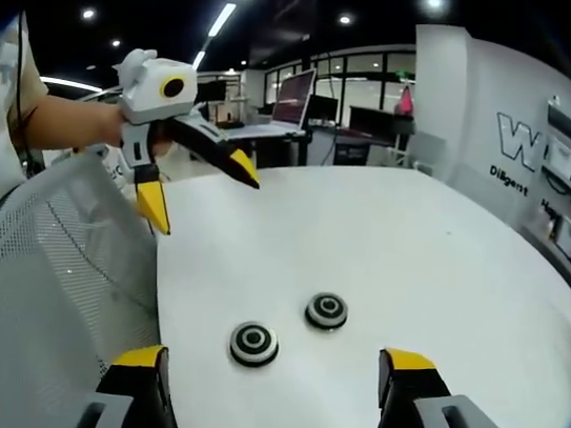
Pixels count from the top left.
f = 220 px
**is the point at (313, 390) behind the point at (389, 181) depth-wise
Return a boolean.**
false

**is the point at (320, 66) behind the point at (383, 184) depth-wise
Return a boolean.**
true

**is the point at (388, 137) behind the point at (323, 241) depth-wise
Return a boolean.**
true

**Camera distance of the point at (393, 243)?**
356 mm

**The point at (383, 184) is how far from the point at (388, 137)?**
1817 mm

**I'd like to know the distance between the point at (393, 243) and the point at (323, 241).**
132 mm

